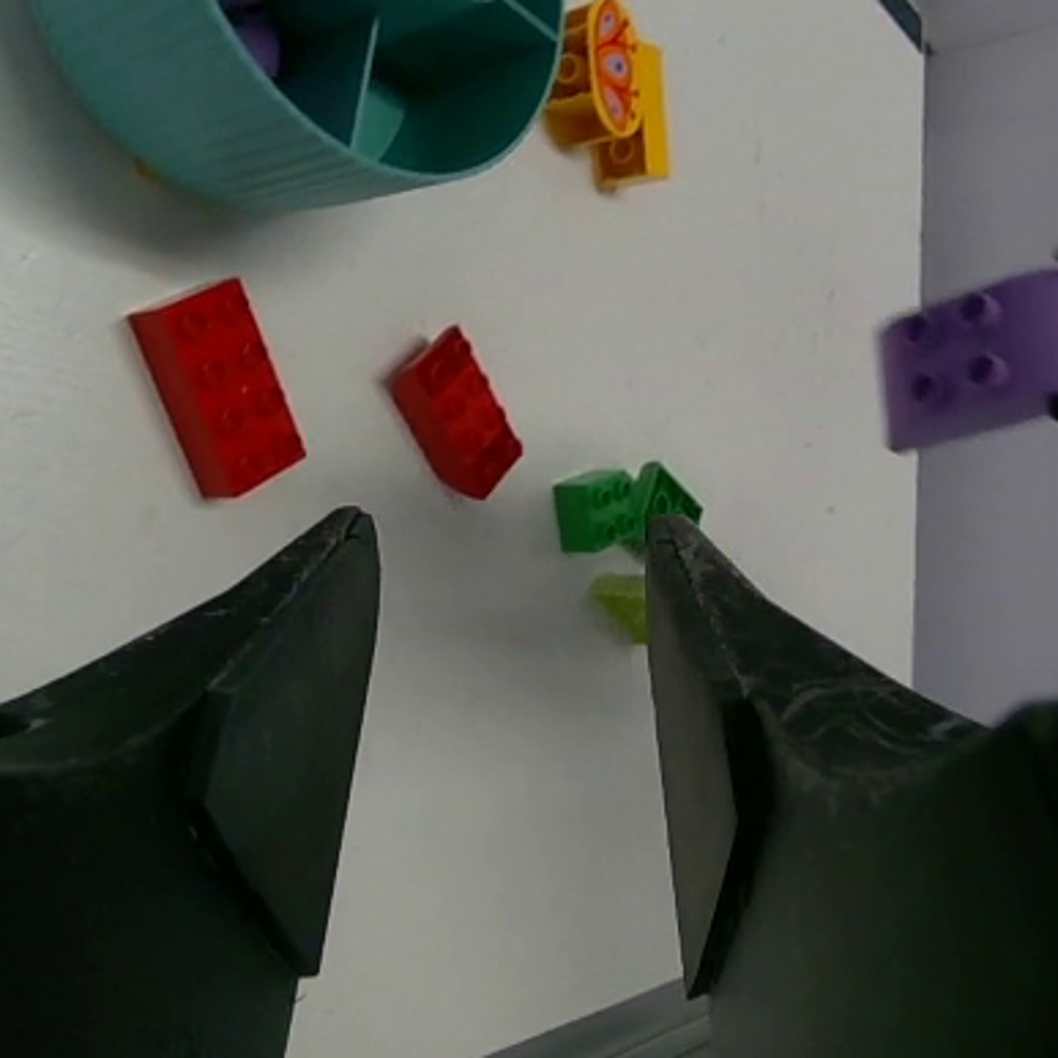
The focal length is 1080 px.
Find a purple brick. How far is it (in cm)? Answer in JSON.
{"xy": [971, 364], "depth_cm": 26.9}
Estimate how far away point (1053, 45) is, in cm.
89.2
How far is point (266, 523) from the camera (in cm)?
36.6
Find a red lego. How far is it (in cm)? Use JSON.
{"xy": [206, 356], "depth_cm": 33.0}
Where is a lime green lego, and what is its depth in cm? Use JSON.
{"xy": [619, 594], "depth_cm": 50.6}
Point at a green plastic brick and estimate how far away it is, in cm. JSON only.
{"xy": [597, 507], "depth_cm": 48.2}
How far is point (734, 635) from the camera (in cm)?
9.7
